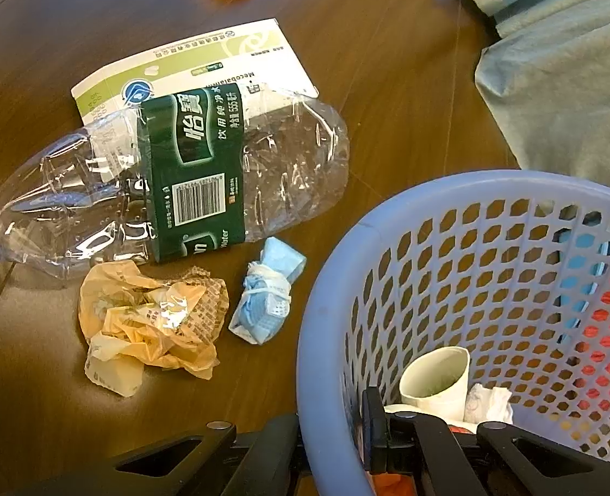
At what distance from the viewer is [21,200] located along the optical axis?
0.17m

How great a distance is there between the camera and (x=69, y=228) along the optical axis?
19.4cm

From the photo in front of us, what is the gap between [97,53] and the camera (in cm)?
24.6

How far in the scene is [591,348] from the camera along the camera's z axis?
20.0 cm

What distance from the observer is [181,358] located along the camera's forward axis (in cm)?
21.1

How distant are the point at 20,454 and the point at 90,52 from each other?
25.2cm

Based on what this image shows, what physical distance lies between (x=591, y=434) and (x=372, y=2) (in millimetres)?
501

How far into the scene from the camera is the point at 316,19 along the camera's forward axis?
37.7 cm

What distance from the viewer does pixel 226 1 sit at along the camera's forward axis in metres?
0.32

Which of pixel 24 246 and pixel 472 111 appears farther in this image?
pixel 472 111

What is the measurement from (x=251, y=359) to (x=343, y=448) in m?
0.18

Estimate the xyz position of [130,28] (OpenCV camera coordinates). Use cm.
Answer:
(-13.2, -16.6, 26.5)

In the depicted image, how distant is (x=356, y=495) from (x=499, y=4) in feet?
2.79

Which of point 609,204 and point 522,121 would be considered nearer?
point 609,204

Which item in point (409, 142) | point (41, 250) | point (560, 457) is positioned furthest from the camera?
point (409, 142)

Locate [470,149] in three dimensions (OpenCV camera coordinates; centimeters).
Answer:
(19.4, -12.2, 47.2)

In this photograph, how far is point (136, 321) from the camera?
0.646ft

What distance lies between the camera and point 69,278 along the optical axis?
0.20m

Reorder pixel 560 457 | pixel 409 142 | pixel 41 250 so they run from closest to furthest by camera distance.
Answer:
pixel 560 457, pixel 41 250, pixel 409 142

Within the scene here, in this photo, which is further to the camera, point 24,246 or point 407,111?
point 407,111

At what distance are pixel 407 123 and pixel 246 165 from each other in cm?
24.3

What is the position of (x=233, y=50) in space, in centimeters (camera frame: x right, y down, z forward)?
(-5.6, -14.9, 29.0)

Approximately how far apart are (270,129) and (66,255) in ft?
0.42
